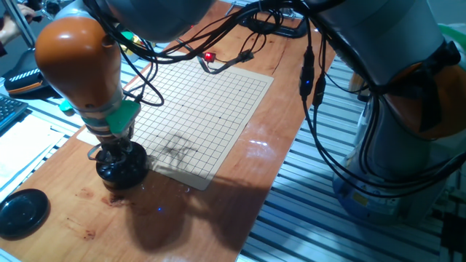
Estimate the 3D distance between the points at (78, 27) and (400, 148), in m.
0.612
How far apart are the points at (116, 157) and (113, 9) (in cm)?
46.4
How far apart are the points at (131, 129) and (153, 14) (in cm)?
45.5
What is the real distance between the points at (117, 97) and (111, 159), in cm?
22.0
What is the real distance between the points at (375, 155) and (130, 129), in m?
0.575
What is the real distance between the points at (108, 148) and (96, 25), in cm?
32.1
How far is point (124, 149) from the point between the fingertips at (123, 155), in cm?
1.6
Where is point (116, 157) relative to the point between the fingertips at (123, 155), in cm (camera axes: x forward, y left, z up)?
-5.4, 0.1, -0.2
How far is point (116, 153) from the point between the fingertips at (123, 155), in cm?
5.4
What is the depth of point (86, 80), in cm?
53.2
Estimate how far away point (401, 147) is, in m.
0.652
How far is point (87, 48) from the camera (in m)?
0.504
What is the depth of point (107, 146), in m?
0.773
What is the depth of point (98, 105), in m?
0.609
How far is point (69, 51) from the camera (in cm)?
49.5
